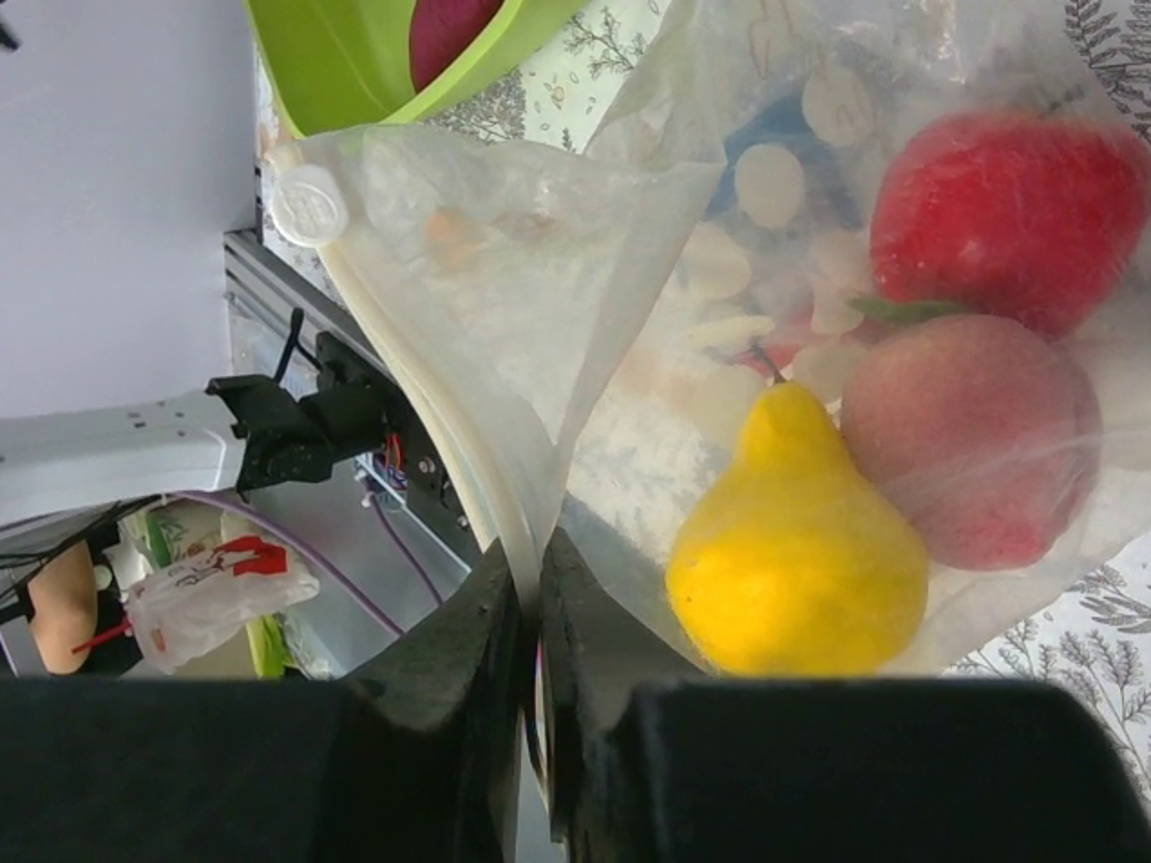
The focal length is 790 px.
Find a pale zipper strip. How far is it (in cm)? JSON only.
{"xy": [442, 422], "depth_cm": 14.0}
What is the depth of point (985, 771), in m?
0.031
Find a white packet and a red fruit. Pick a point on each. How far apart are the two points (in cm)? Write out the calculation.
White packet: at (196, 592), depth ≈ 86.5 cm
Red fruit: at (1012, 196), depth ≈ 23.7 cm
Gap across the image ≈ 57.8 cm
Depth gap = 86.5 − 23.7 = 62.8 cm
Straight-line distance = √(gap across the image² + depth gap²) = √(57.8² + 62.8²) = 85.4 cm
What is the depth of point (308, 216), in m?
0.161
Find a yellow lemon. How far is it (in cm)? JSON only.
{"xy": [793, 558], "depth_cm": 22.0}
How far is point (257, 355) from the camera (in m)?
0.866
